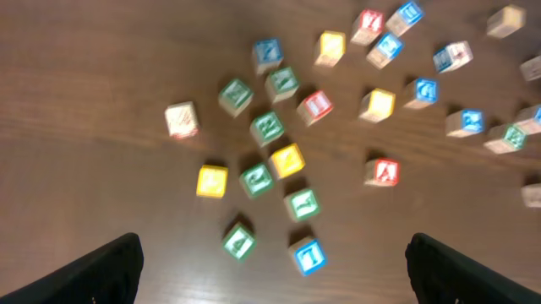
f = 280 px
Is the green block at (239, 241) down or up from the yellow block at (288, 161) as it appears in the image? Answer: down
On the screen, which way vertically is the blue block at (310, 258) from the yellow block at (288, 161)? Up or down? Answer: down
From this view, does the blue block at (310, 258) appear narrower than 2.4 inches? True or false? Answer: True.
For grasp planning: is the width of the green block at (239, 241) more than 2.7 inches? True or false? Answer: False.
